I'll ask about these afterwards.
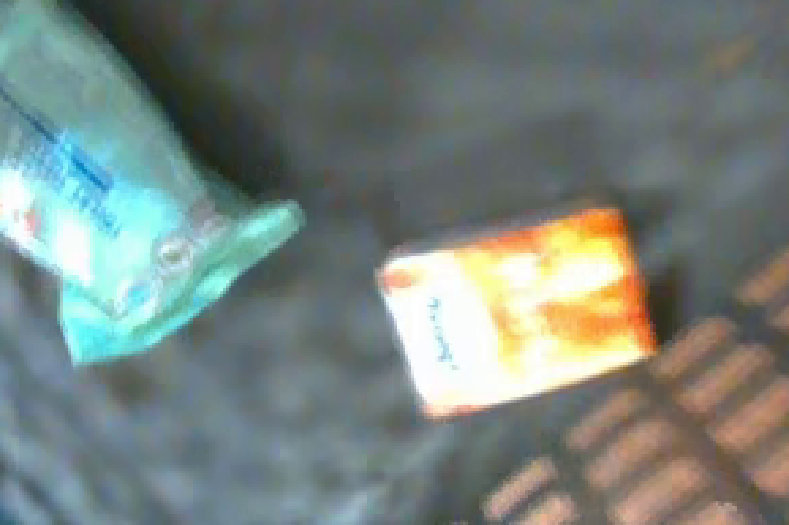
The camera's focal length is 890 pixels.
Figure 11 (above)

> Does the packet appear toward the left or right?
left
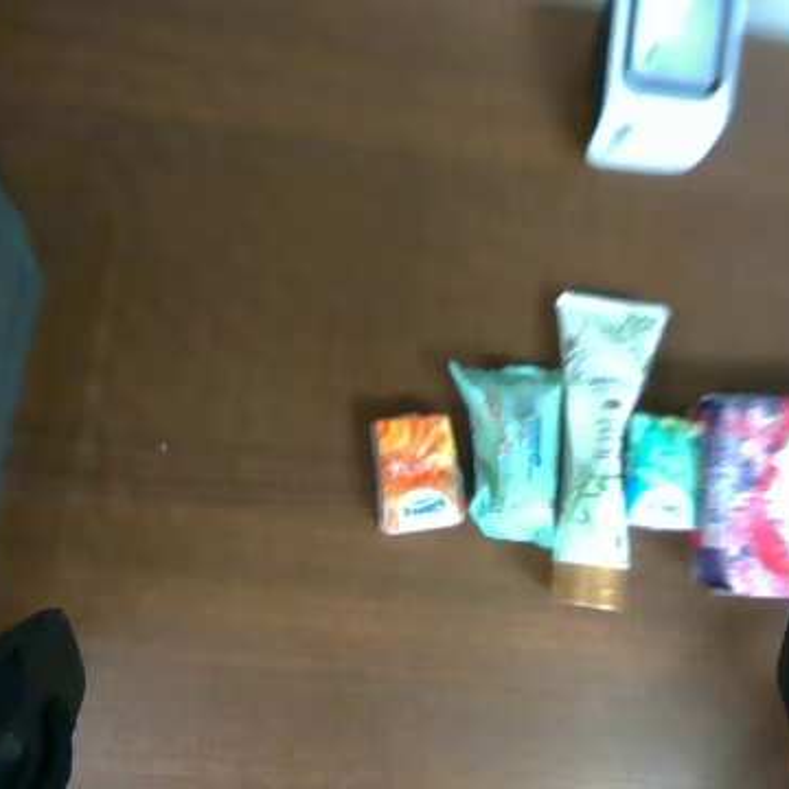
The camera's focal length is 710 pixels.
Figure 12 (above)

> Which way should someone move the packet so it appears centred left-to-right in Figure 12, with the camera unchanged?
left
